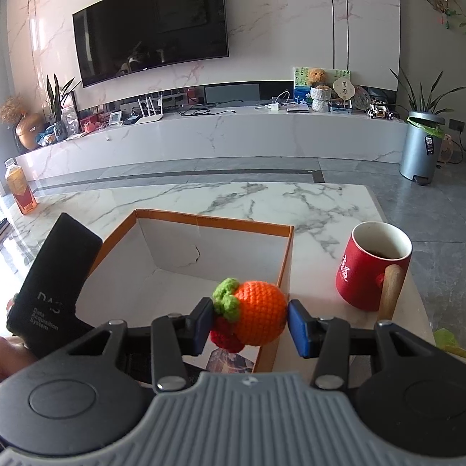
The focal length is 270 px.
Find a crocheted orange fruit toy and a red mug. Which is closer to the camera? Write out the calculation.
Crocheted orange fruit toy: pixel (251, 309), depth: about 12.6 cm
Red mug: pixel (366, 266), depth: about 27.8 cm
Compare the depths: 12.6 < 27.8
Answer: crocheted orange fruit toy
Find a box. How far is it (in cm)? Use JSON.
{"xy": [161, 261], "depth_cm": 38.0}
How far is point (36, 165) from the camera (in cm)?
182.3
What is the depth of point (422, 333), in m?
0.285
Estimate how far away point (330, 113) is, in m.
1.523
